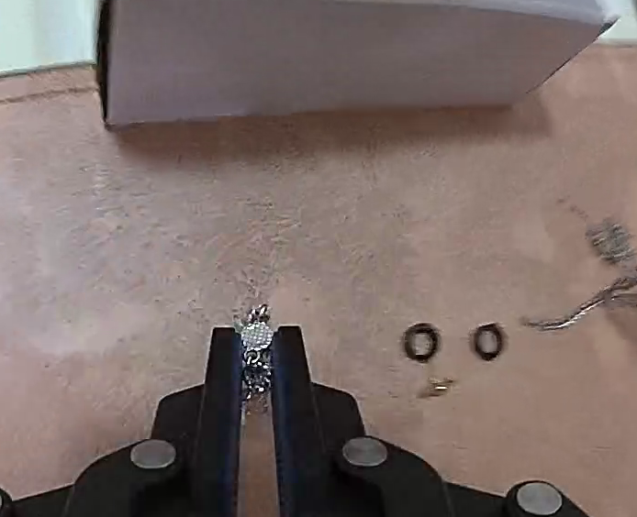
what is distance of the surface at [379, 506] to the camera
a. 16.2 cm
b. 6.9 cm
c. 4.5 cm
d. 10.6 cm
b
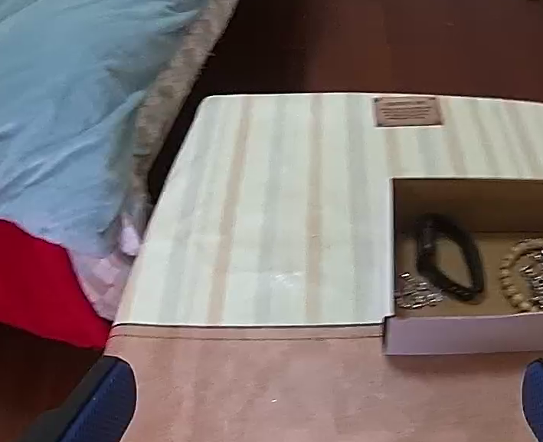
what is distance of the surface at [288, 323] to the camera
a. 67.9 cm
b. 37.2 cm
b
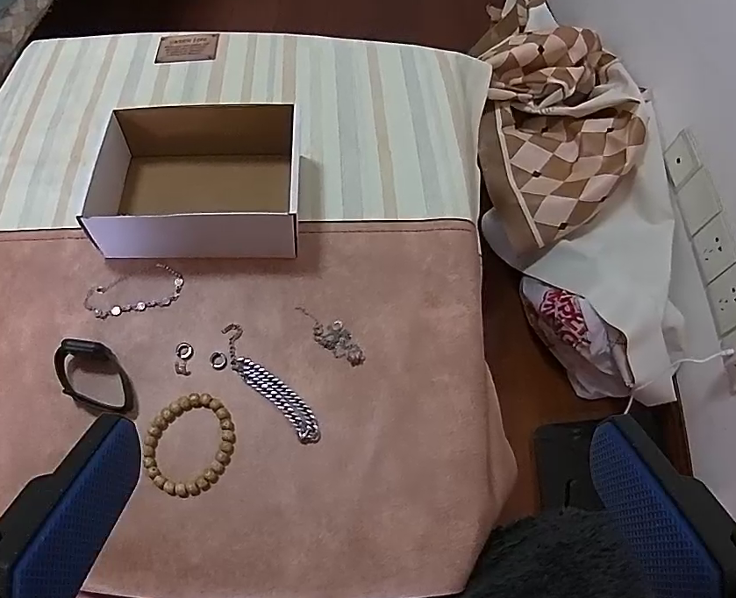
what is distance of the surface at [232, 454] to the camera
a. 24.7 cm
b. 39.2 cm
b
